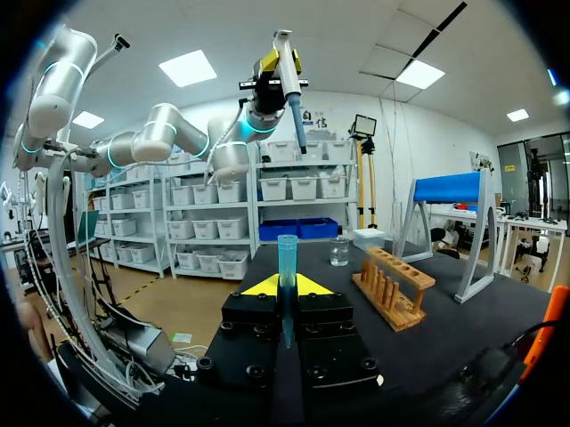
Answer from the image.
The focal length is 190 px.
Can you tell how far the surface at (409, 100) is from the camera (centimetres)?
242.3
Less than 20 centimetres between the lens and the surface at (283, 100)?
No.
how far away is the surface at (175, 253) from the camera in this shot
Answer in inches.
85.1
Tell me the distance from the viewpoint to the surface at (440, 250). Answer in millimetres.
1486
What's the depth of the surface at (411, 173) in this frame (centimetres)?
254.8
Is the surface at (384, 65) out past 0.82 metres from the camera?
Yes.
